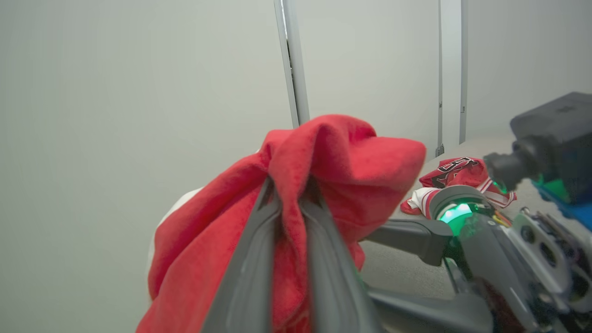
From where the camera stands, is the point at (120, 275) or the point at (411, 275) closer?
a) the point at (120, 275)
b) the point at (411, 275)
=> b
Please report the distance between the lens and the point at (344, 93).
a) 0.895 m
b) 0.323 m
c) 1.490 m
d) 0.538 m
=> a
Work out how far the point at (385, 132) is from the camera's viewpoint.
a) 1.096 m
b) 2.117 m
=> a
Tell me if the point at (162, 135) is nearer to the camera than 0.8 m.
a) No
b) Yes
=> b
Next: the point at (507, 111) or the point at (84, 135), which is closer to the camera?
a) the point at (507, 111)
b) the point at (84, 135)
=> b
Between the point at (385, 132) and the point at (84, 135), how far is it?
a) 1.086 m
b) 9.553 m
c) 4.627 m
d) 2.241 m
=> a
